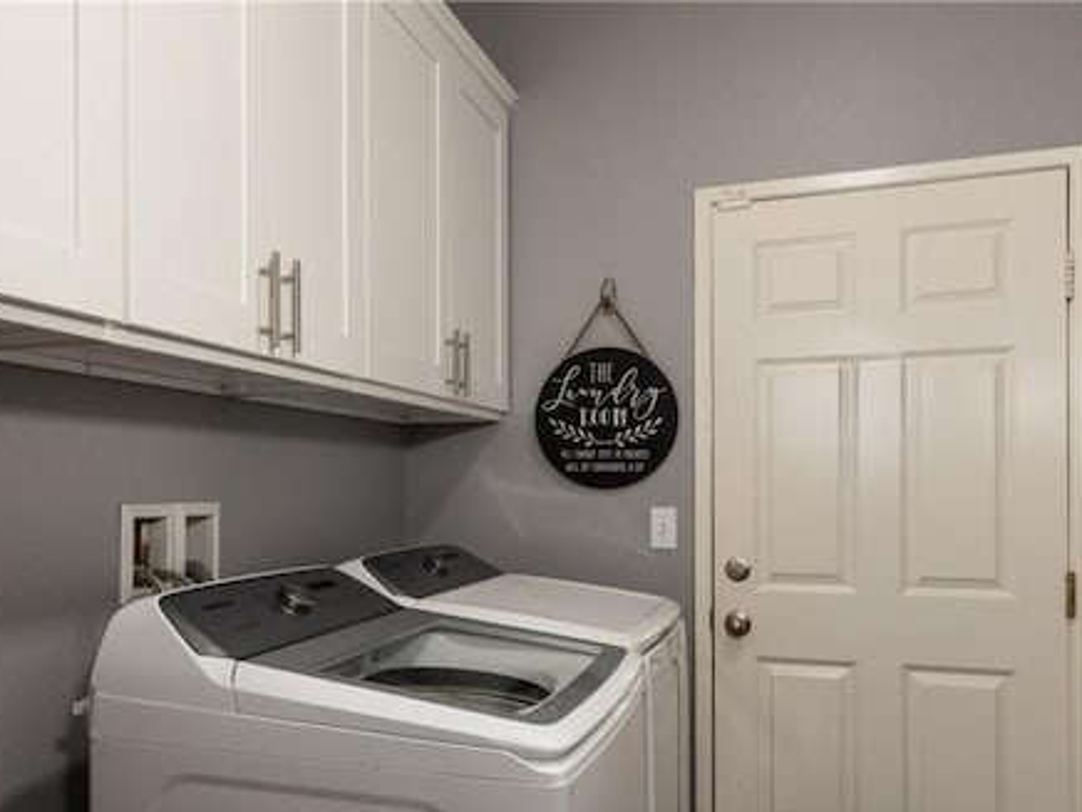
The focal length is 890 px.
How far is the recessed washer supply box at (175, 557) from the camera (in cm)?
167.8
